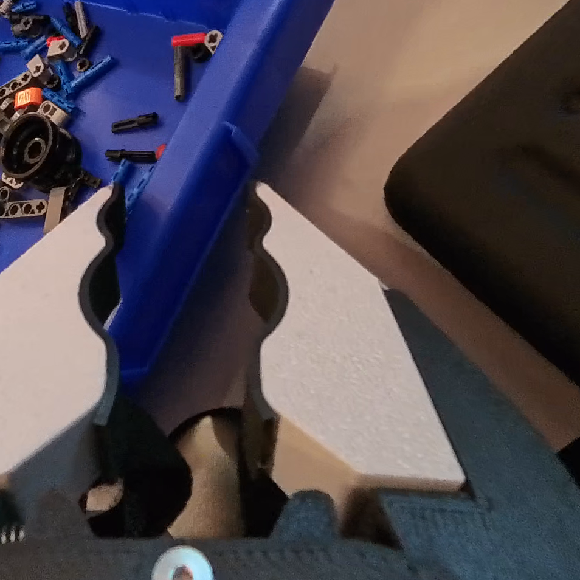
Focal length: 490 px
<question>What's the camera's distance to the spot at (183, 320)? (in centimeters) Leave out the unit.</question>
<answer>17.8</answer>
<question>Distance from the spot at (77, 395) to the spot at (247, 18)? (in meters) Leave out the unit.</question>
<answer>0.113</answer>
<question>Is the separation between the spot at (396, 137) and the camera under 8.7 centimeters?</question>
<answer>No.</answer>
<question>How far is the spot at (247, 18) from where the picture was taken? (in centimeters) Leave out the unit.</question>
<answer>13.2</answer>
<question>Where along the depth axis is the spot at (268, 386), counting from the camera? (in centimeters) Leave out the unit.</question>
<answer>7.7</answer>
